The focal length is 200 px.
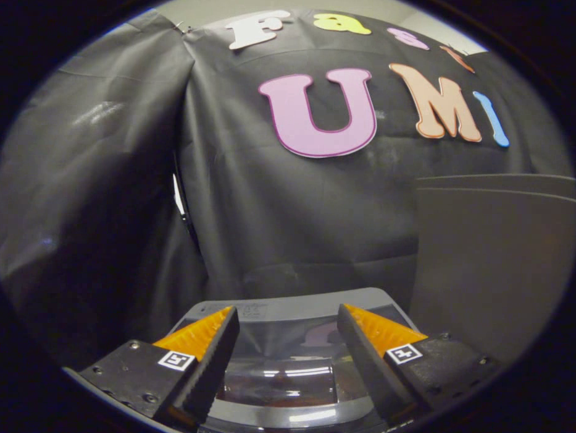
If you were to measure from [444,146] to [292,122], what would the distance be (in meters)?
0.427

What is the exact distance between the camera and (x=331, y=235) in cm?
51.2

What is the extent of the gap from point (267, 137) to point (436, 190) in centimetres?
41.8

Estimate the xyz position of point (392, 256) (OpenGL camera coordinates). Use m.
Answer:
(0.292, -0.124, -0.502)

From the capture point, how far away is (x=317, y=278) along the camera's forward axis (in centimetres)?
54.4

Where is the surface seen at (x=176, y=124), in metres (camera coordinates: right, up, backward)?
(-0.271, 0.264, -0.393)

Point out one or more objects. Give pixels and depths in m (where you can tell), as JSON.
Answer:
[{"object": "washing machine", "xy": [291, 422]}, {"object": "clothes", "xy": [278, 391]}, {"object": "black cloth wall", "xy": [272, 212], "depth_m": 0.518}, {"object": "grey board", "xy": [494, 263]}, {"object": "grey back panel", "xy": [285, 304]}]

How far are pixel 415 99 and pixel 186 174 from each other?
63.4cm

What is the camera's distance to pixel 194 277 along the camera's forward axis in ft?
1.426

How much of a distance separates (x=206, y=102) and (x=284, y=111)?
0.230 meters

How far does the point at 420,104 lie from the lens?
0.378m

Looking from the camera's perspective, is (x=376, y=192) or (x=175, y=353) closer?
(x=175, y=353)

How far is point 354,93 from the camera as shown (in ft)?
1.341

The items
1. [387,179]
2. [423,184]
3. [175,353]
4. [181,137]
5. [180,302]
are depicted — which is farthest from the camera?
[387,179]

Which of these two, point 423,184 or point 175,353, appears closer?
point 175,353

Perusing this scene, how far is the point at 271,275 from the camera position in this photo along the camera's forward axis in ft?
1.819

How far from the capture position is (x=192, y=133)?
40.4cm

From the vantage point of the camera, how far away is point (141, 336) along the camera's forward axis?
0.249 metres
